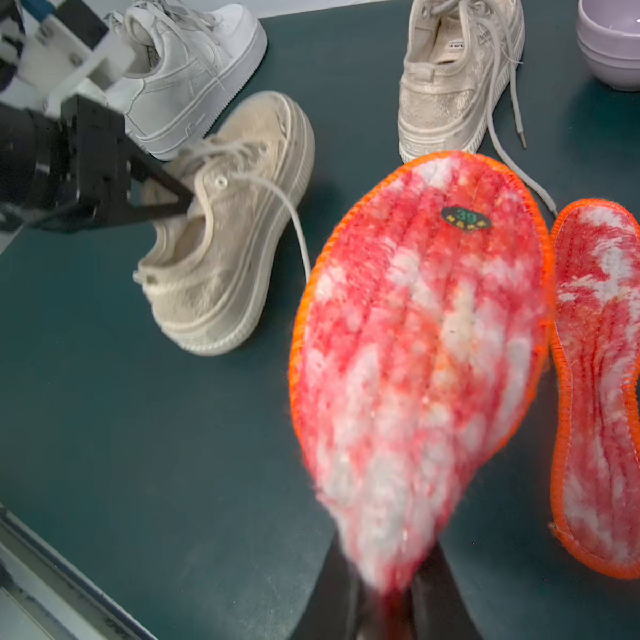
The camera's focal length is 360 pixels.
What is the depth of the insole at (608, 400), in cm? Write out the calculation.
Actual size ≈ 24.2 cm
Endpoints: (608, 201), (608, 575)
Apparent size = 575 − 201 = 374 px
Depth = focal length × actual size / apparent size = 360 × 24.2 / 374 = 23.3 cm
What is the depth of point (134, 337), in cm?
37.7
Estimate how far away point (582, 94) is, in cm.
35.6
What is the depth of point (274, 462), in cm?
27.5
